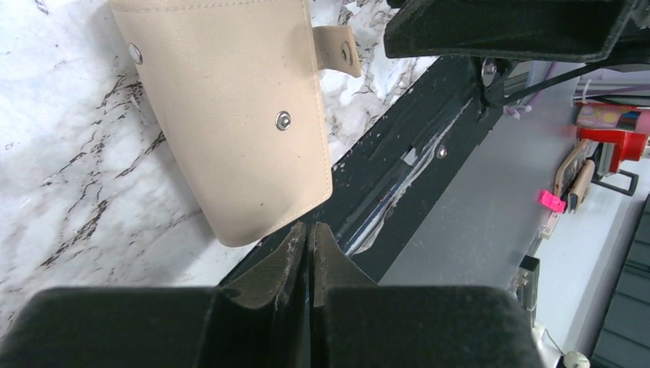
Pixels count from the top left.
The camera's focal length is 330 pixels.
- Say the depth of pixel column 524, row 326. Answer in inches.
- The camera is 1.3 inches from pixel column 524, row 326.
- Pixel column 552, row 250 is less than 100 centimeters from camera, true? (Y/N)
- N
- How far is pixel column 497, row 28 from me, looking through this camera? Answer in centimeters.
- About 13.0 centimeters from the camera.
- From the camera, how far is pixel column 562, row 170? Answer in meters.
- Approximately 0.664 meters.
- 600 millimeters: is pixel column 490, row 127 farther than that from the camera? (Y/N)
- N
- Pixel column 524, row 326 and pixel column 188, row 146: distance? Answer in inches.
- Around 5.0 inches, point to point.
